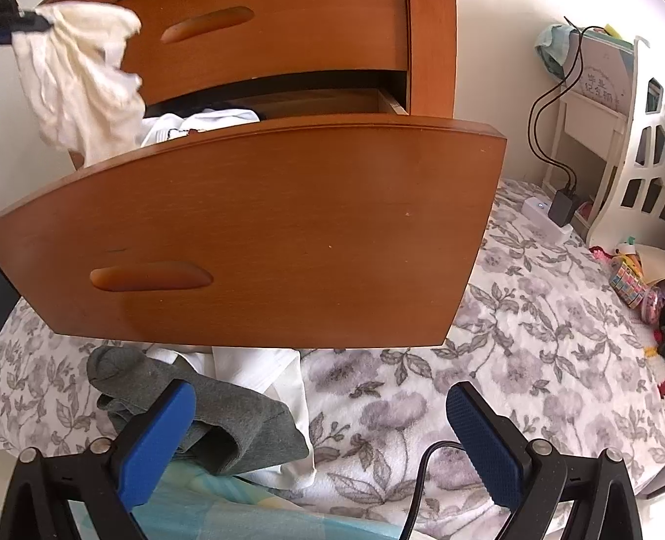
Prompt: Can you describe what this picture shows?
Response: A robot gripper is in front of an open brown wooden drawer with clothes in and below it, over a grey-and-white floral fabric, with a white shelf and cables off to the right.

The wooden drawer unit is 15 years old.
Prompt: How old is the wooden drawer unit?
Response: The wooden drawer unit is 15 years old.

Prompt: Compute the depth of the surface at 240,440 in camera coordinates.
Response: ~0.17 m

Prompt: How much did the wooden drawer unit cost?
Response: The photo can't tell me that.

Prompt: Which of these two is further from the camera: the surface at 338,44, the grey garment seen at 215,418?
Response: The surface at 338,44

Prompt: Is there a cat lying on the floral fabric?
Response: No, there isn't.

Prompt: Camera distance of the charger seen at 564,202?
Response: ~0.44 m

